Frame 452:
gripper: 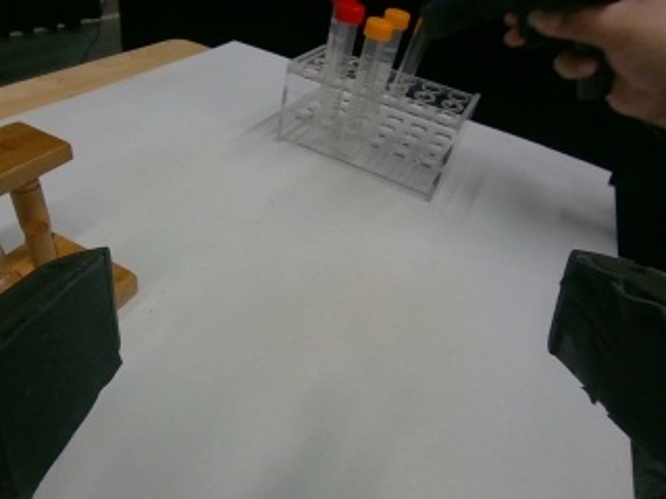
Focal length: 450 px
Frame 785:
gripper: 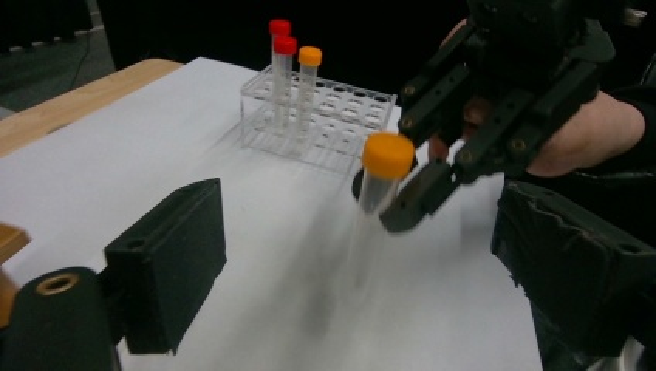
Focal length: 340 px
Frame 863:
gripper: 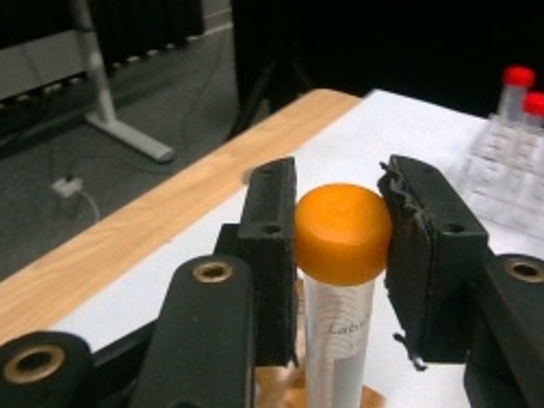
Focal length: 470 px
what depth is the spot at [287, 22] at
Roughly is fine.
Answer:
145 centimetres.
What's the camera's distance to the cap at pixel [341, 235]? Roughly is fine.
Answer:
8 centimetres.
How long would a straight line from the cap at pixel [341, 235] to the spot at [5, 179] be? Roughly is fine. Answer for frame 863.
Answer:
178 centimetres.
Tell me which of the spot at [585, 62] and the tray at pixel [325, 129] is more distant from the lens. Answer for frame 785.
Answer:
The tray at pixel [325, 129].
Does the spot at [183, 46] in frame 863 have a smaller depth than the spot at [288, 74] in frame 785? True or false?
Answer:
False.
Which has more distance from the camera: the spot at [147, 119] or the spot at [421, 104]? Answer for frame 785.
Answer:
The spot at [147, 119].
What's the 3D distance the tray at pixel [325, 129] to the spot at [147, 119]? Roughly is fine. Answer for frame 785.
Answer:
22 centimetres.
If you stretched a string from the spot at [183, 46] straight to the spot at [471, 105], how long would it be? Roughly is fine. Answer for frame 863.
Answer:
184 centimetres.
